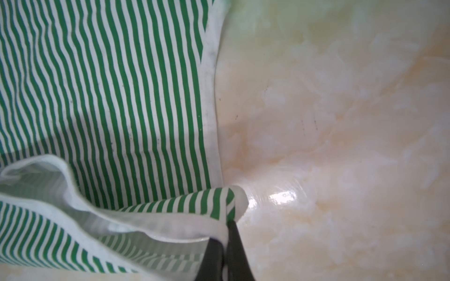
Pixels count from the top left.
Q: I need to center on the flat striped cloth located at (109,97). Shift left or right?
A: left
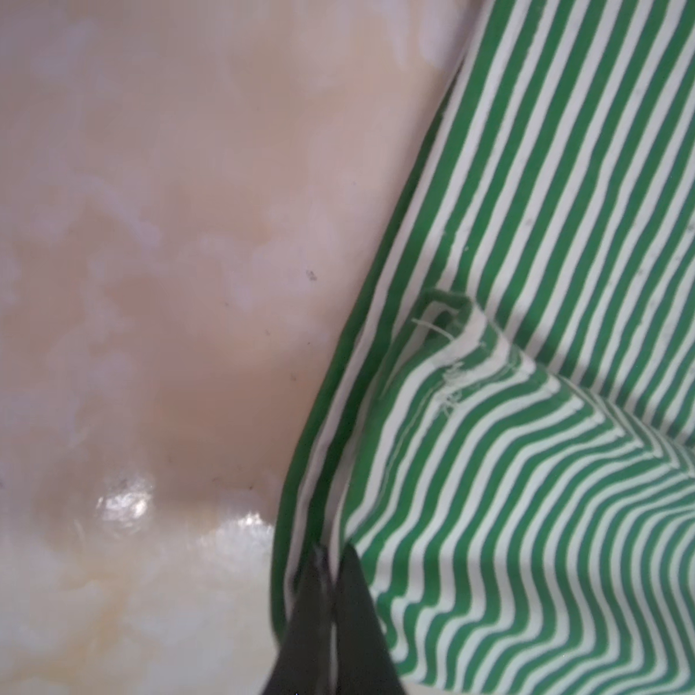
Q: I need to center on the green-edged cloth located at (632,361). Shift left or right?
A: right
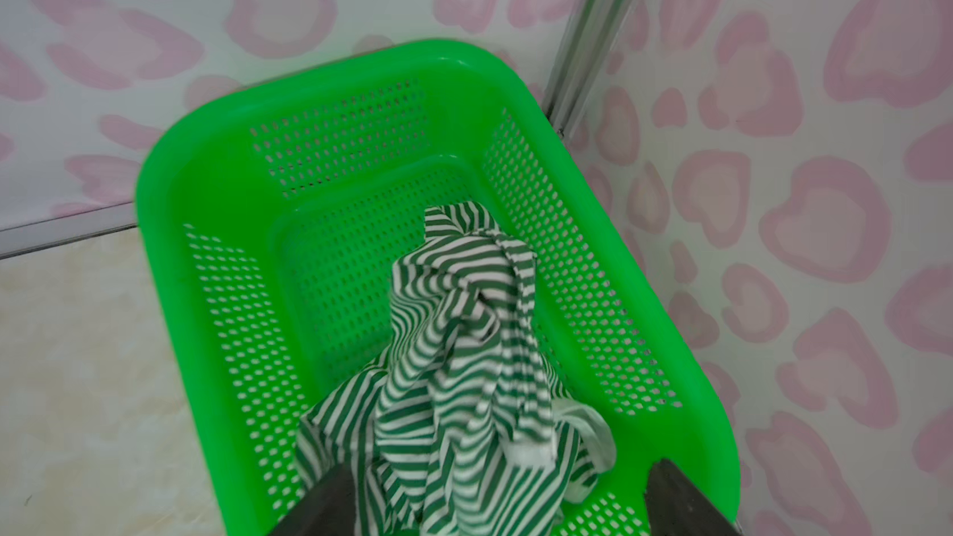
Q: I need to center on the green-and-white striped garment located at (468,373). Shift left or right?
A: left
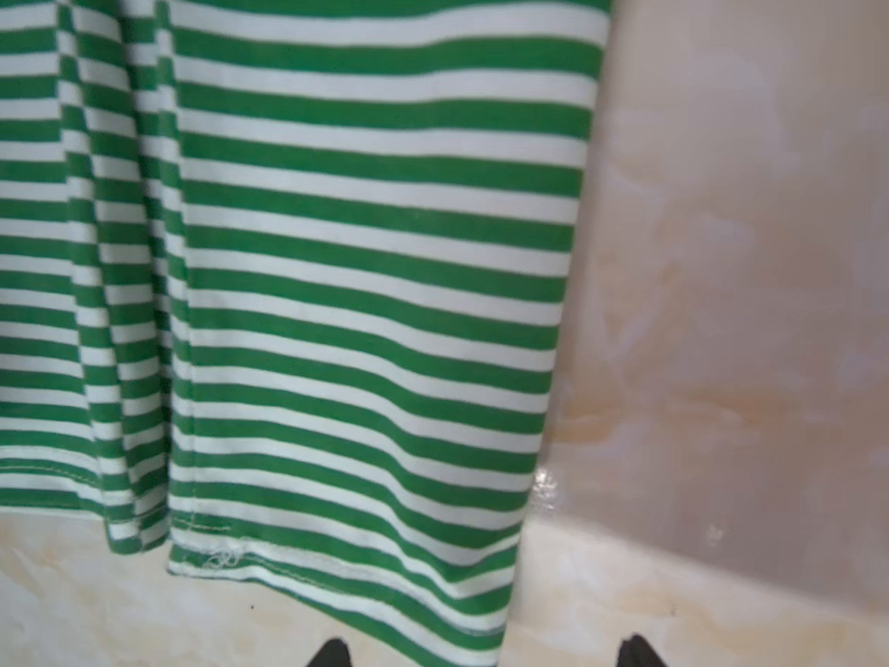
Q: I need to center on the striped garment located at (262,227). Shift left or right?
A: left
